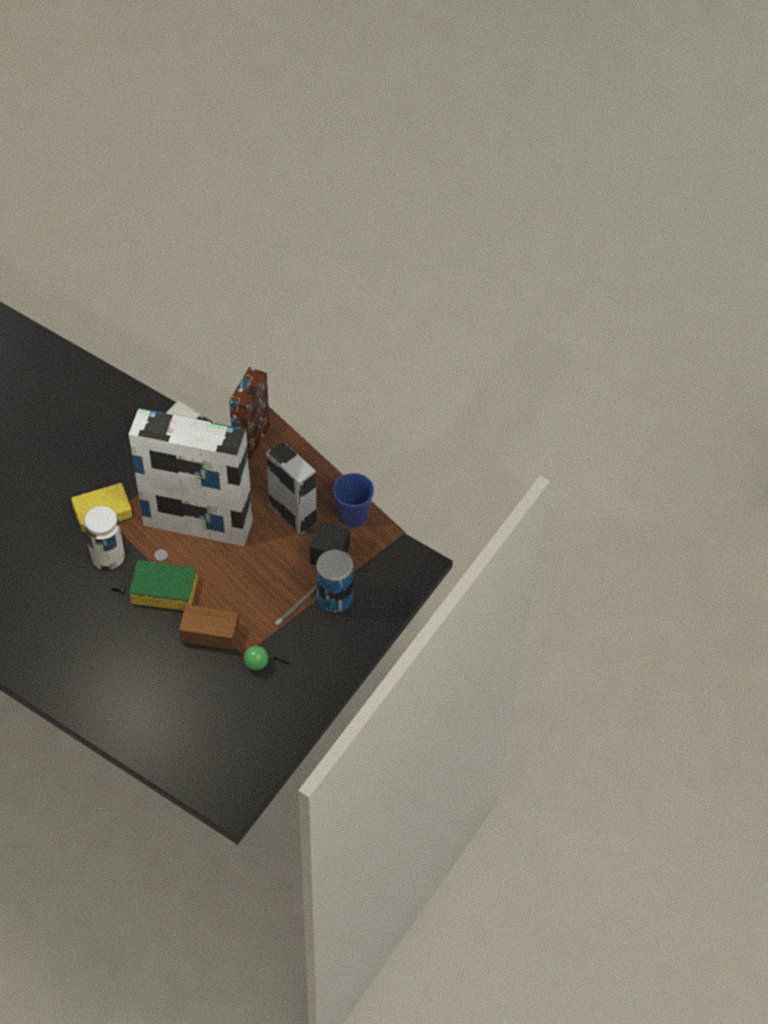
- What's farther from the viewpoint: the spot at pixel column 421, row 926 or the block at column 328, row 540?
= spot at pixel column 421, row 926
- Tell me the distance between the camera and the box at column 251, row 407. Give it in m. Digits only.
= 3.56
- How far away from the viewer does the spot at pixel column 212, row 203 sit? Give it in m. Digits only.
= 5.26
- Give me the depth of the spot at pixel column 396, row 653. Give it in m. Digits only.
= 4.48
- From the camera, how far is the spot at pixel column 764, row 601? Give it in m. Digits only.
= 4.58
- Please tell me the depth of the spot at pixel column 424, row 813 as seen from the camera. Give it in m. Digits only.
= 3.64
